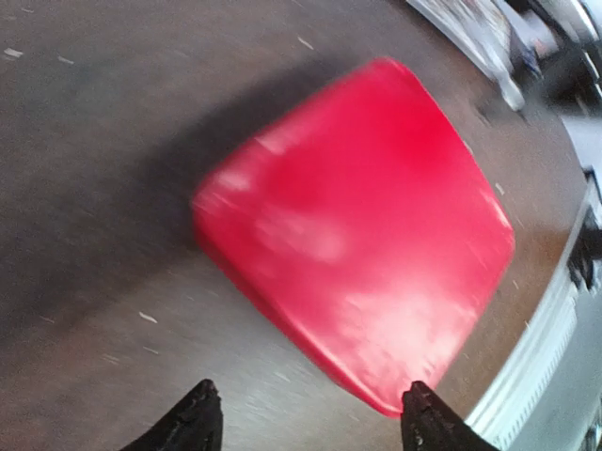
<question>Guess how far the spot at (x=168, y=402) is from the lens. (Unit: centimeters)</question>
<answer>~17.6 cm.</answer>
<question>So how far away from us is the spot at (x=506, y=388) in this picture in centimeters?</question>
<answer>~31.2 cm.</answer>
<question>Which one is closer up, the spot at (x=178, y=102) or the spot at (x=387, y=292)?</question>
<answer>The spot at (x=387, y=292).</answer>
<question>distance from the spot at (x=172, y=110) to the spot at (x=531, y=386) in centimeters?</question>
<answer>~52.6 cm.</answer>
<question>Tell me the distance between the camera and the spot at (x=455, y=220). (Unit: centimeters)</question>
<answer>~19.9 cm.</answer>
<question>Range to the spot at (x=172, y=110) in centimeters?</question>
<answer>~19.6 cm.</answer>
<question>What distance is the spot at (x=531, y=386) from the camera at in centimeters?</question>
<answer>~33.6 cm.</answer>
